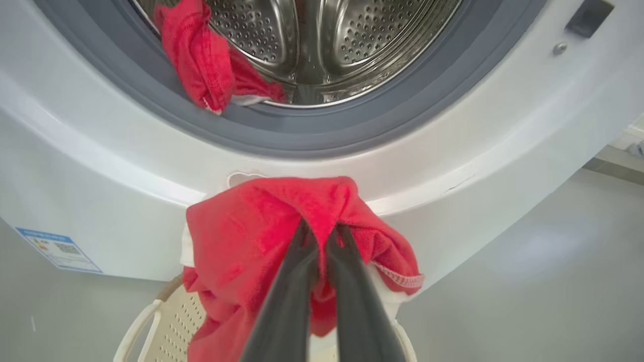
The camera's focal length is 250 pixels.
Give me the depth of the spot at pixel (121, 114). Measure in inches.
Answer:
Approximately 7.7 inches
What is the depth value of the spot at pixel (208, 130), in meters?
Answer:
Approximately 0.209 meters
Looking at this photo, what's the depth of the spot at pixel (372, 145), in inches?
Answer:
Approximately 8.6 inches
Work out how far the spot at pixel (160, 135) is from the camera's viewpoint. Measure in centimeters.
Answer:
Approximately 21.1 centimeters
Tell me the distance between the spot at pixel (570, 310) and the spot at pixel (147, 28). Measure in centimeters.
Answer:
Approximately 96.5 centimeters
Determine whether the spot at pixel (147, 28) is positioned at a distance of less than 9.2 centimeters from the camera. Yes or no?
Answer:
No
